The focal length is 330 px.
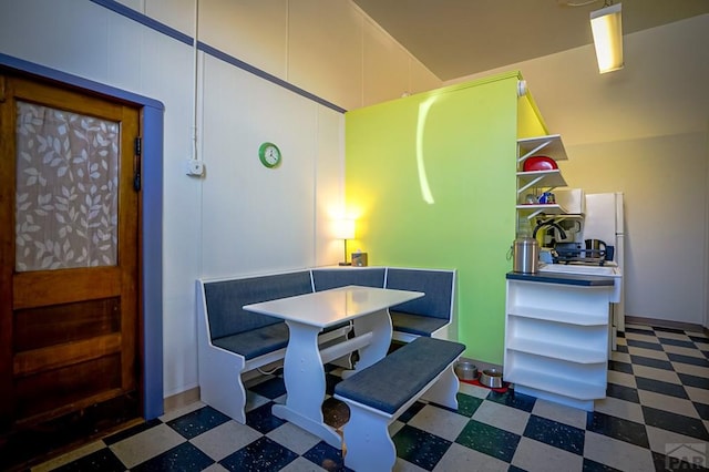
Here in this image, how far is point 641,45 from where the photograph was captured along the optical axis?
13.4 feet

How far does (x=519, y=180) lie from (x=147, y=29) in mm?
3138

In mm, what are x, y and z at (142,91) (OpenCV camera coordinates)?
(-1442, -983, 2225)

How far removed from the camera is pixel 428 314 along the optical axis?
10.6 ft

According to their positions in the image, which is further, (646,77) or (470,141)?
(646,77)

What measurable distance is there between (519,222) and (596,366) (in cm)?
129

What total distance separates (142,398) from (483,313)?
2.82 m

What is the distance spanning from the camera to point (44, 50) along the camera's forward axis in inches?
71.8

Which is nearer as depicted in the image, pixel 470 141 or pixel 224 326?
pixel 224 326

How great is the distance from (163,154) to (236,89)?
896 mm

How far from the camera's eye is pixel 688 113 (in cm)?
417

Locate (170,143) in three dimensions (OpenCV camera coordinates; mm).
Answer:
(-1336, -670, 2369)

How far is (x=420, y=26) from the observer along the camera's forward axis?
4355mm

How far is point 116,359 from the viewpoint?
2.20 metres

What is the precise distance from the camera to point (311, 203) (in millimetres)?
3555

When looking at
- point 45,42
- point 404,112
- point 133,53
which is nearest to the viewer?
point 45,42

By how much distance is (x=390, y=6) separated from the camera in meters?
4.02

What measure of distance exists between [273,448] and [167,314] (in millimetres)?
1185

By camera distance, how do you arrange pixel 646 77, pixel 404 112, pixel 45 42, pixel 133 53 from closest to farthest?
pixel 45 42 → pixel 133 53 → pixel 404 112 → pixel 646 77

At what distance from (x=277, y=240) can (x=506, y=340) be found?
2.23 metres

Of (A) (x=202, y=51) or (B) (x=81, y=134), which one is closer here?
(B) (x=81, y=134)

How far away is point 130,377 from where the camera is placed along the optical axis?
2.24 m

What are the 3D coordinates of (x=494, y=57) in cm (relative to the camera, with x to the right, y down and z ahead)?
(215, -274, 501)
